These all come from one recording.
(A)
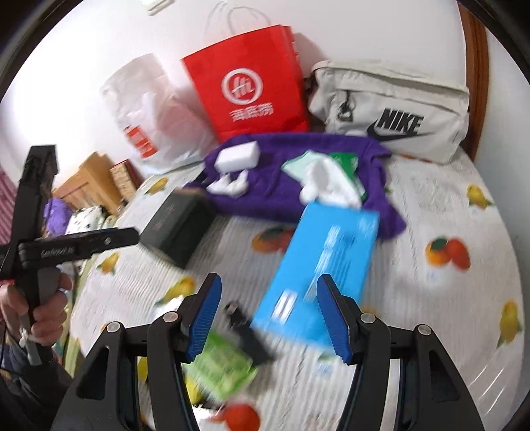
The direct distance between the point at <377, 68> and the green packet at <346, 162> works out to 0.203 metres.
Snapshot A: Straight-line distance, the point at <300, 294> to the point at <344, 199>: 0.142 metres.
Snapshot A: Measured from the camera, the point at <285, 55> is 0.288 metres away.
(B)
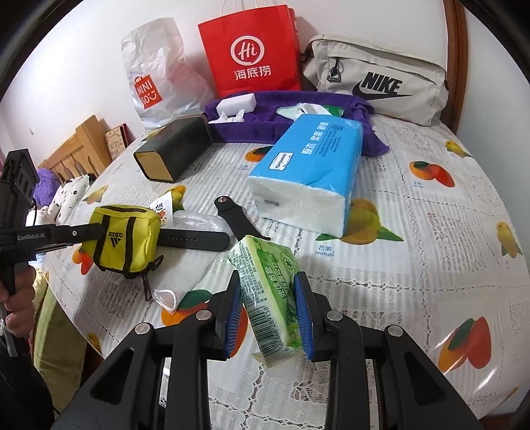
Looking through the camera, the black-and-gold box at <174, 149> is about 0.268 metres away.
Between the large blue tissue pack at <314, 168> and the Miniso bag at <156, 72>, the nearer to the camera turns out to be the large blue tissue pack.
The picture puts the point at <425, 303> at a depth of 0.127 metres.
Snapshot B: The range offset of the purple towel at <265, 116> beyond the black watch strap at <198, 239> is 0.186 metres.
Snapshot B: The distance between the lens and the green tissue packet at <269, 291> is 0.100 metres.
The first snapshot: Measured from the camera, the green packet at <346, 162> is 0.337 metres away.
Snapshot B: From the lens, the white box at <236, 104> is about 0.382 metres away.
